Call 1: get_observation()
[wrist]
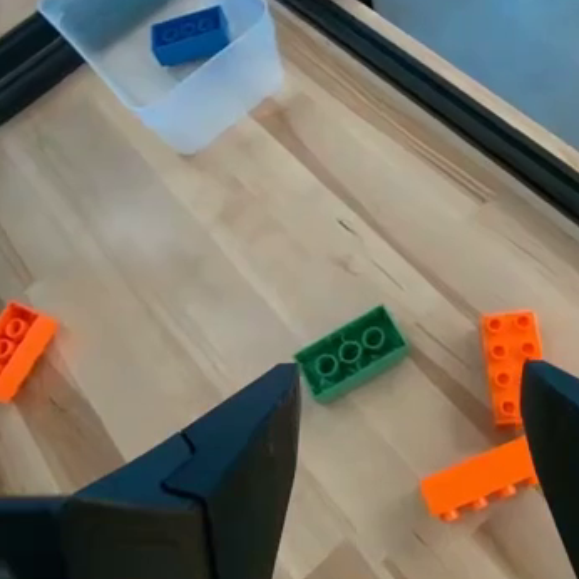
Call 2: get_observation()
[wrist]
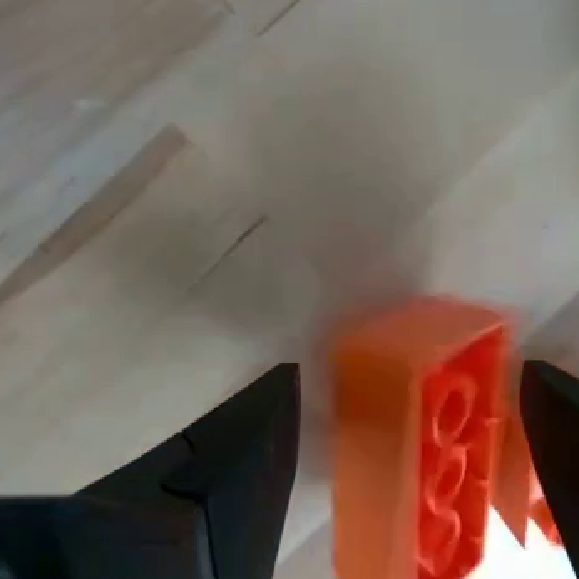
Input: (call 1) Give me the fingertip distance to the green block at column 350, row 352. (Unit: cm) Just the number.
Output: 22.6
